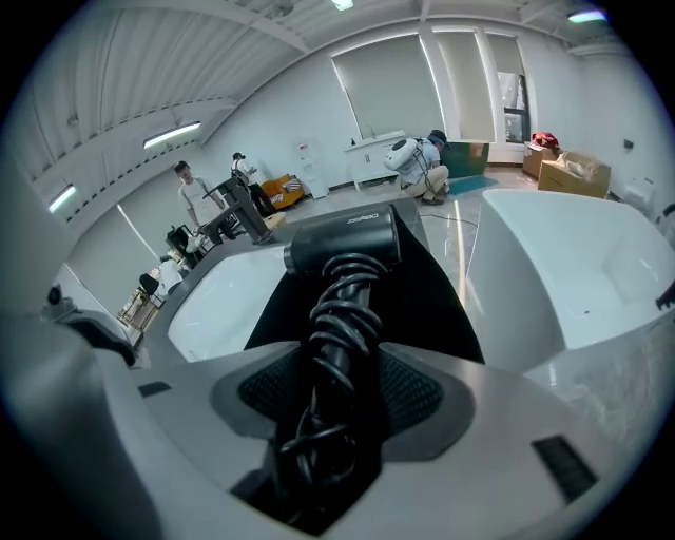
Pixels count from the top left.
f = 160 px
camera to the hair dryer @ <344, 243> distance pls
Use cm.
12.3cm
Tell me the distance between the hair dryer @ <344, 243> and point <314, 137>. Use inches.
142.0in
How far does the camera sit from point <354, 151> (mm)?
2303mm
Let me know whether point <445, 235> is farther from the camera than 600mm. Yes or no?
Yes
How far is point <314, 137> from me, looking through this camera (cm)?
263.8cm
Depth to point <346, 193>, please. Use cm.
291.2cm
